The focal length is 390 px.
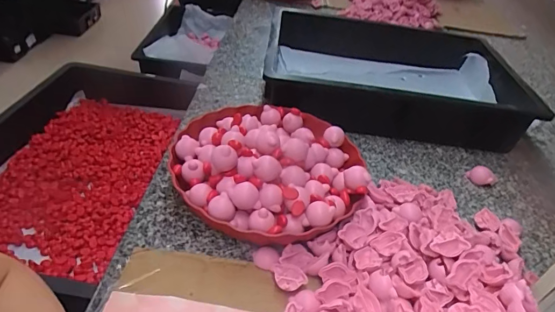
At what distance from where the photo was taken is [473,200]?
0.54 meters

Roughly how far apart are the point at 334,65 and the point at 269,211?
0.44 metres

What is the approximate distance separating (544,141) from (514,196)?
19.6 centimetres

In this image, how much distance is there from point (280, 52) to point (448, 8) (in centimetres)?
77.8

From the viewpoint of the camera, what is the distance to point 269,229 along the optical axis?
401 millimetres

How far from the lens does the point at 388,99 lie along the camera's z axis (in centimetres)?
57.6

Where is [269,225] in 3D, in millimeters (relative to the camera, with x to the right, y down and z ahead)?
(-9, 72, 406)

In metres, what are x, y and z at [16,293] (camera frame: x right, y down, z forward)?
(-0.196, 0.103, 0.294)

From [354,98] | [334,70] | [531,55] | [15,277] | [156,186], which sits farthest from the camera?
[531,55]

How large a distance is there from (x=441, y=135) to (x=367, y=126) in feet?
0.39

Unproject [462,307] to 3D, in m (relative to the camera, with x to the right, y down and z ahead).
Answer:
(0.163, 0.134, 0.345)

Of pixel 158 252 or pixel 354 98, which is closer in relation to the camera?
pixel 158 252

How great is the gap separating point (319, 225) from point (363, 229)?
0.190 feet

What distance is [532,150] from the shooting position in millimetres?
660

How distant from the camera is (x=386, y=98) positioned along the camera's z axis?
0.57 m

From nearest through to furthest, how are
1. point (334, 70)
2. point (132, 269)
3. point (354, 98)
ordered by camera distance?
point (132, 269)
point (354, 98)
point (334, 70)

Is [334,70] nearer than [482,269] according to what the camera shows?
No

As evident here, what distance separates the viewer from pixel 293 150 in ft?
1.49

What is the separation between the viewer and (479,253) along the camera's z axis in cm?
40.4

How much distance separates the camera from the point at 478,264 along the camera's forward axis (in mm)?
390

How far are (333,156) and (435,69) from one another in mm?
425

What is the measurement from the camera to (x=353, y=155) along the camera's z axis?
51.6 cm
